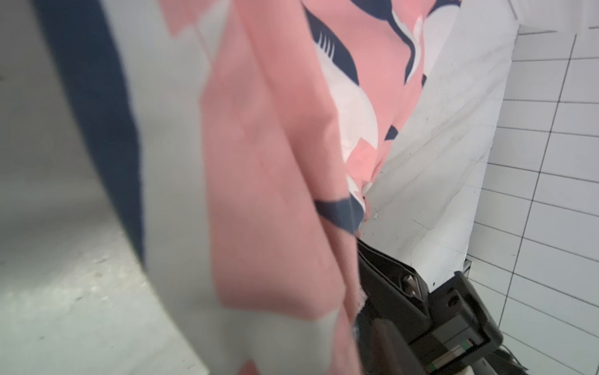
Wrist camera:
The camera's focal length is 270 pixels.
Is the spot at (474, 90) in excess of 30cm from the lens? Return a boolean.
true
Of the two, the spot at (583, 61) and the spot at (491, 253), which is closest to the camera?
spot at (583, 61)
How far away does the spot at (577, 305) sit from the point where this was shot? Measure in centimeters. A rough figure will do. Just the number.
58
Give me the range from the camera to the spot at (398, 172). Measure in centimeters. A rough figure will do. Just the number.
31
